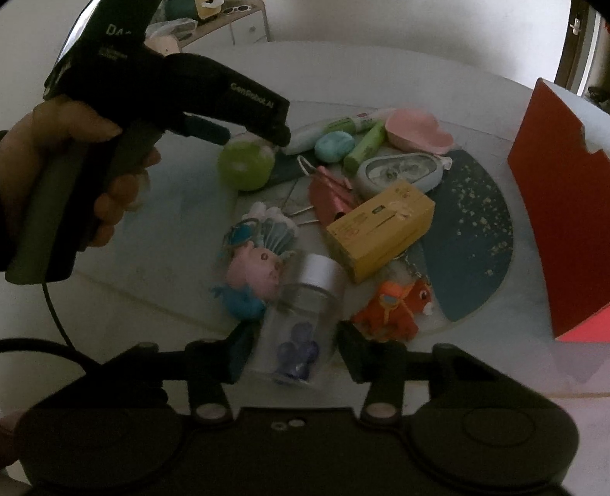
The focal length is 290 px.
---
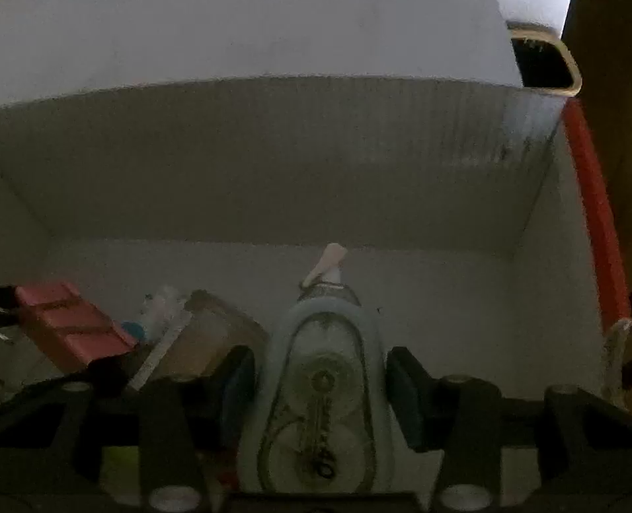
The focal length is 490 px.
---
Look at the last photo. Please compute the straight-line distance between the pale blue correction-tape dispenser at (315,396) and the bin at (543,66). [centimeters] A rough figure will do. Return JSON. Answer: {"estimate_cm": 107}
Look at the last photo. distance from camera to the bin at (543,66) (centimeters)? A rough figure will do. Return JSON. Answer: {"estimate_cm": 94}
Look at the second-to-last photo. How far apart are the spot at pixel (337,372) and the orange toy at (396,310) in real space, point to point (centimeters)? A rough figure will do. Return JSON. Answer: {"estimate_cm": 5}
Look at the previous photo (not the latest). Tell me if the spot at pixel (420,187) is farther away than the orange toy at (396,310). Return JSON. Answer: {"estimate": true}
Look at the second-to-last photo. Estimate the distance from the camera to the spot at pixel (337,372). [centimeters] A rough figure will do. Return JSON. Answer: {"estimate_cm": 15}
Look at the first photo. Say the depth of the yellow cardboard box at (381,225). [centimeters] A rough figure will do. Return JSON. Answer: {"estimate_cm": 16}
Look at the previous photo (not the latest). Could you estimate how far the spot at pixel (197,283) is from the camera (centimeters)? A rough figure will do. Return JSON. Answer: {"estimate_cm": 19}
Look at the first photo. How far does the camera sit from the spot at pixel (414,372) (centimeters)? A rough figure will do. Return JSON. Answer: {"estimate_cm": 8}
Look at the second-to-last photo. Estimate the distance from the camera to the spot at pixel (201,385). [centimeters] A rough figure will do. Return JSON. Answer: {"estimate_cm": 7}
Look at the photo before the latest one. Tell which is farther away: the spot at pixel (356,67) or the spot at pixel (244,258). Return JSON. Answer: {"estimate": "spot at pixel (356,67)"}
